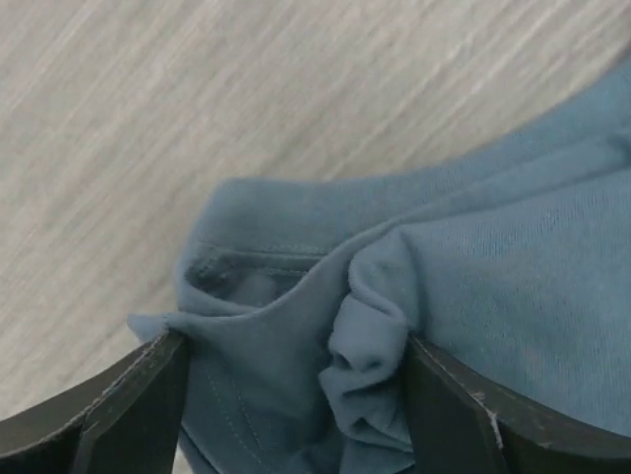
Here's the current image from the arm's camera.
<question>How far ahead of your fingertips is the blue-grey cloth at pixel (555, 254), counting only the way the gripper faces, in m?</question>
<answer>About 0.014m, forward only.</answer>
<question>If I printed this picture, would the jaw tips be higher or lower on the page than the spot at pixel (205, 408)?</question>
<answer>The jaw tips are higher in the picture.</answer>
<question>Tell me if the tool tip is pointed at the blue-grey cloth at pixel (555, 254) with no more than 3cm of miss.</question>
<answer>No</answer>
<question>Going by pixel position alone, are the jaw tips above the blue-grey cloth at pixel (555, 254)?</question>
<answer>No.</answer>
